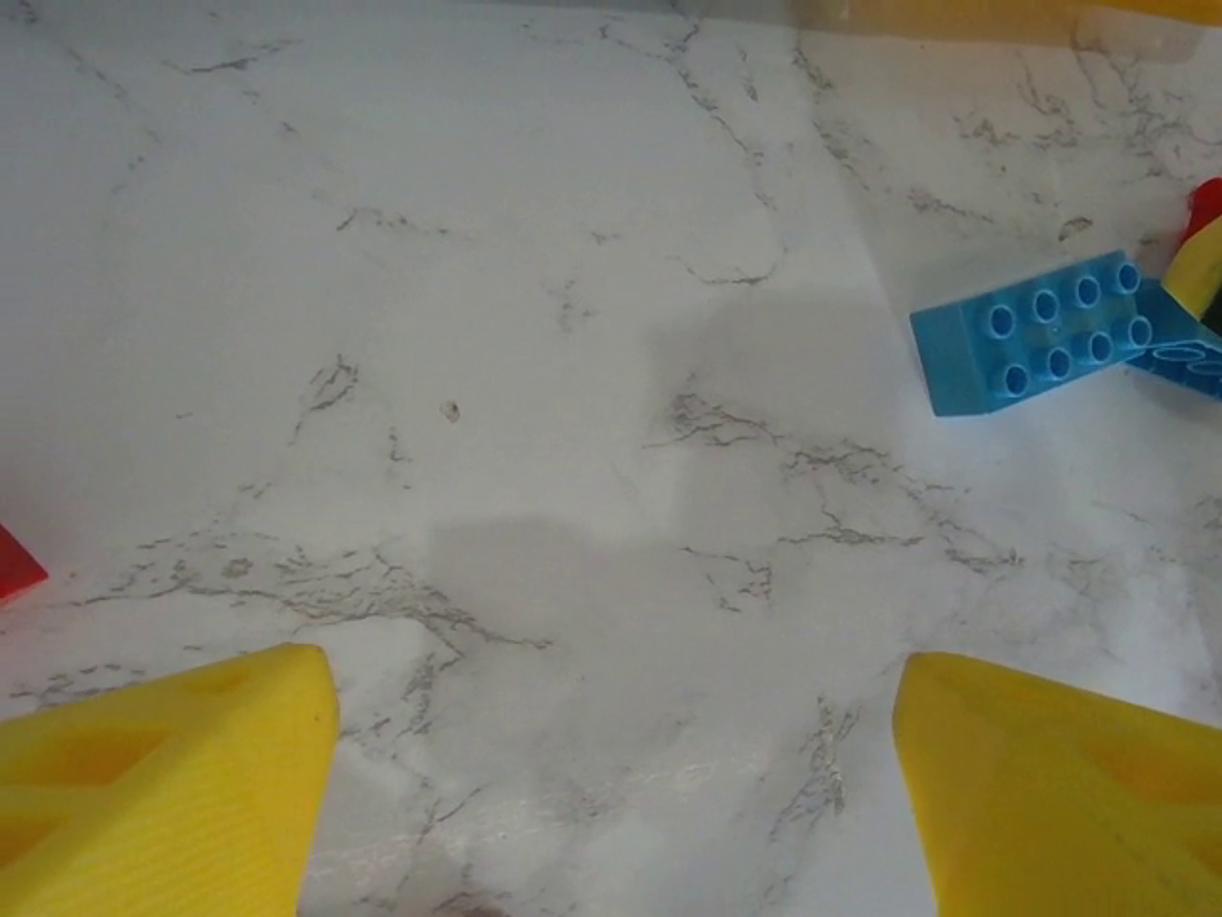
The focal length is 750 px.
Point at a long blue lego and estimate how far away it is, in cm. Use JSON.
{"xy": [1007, 344], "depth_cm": 20.1}
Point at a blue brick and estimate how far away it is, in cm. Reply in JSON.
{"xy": [1186, 352], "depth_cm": 22.0}
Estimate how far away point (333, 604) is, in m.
0.167
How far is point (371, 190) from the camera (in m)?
0.168
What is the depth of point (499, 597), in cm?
17.8
